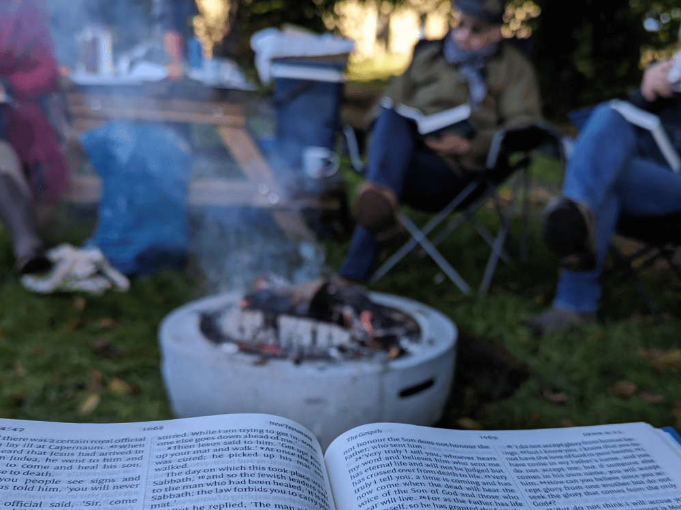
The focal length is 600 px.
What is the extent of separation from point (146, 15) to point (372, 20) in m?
3.94

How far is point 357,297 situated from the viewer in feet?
6.63

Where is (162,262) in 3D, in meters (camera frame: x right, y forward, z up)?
(-0.95, 3.37, -0.04)

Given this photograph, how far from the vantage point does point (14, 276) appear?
316 centimetres

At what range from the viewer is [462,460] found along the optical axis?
2.57 ft

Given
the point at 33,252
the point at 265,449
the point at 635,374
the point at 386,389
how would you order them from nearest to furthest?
the point at 265,449
the point at 386,389
the point at 635,374
the point at 33,252

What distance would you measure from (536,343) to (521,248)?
136cm

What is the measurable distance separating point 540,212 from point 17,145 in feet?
12.3

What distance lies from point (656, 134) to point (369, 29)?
591 cm

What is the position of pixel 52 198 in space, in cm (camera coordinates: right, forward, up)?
(-159, 355, 32)

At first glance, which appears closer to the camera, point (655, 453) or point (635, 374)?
point (655, 453)

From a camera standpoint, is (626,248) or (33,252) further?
(626,248)

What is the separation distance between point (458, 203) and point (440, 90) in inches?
24.9

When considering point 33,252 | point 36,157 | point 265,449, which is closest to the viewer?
point 265,449

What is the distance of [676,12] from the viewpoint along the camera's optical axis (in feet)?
16.3

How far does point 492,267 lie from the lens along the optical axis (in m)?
3.18

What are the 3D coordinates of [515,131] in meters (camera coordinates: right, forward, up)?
(0.88, 2.93, 0.62)

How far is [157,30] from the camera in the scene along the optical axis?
4.40 m

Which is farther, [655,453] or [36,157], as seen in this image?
[36,157]

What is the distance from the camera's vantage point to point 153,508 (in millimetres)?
692

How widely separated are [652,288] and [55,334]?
3.09 metres

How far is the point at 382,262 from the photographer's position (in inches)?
144

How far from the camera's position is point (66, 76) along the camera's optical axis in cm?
360
